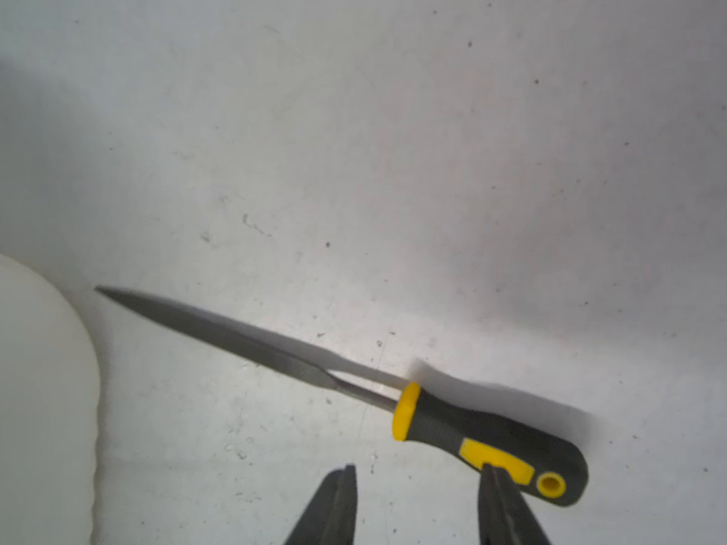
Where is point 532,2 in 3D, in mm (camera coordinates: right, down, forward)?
(45, -67, 101)

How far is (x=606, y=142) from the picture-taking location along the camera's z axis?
105 millimetres

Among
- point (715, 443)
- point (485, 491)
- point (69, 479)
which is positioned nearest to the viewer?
point (485, 491)

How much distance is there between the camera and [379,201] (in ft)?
0.415

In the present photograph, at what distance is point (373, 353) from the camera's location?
5.55 inches

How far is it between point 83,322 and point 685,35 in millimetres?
213

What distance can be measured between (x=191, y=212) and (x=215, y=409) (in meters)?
0.069

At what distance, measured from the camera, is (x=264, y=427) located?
6.35 inches

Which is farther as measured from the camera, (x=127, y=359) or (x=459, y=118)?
(x=127, y=359)

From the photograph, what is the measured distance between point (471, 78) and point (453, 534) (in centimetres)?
14.8

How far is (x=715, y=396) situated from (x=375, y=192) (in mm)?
121

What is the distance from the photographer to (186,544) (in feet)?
0.621

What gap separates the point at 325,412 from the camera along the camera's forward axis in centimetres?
15.2

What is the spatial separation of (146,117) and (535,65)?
0.120 meters

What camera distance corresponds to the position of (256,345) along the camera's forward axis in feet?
0.499

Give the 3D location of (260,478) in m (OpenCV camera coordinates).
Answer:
(-0.038, 0.074, 0.168)

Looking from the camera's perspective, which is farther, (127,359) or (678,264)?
(127,359)

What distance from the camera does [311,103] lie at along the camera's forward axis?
12.4 centimetres

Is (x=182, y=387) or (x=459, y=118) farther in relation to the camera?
(x=182, y=387)

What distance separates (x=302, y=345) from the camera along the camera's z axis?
147mm

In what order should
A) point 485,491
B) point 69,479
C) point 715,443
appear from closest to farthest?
point 485,491 < point 715,443 < point 69,479

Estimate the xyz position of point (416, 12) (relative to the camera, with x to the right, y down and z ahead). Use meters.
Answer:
(0.015, -0.067, 0.110)
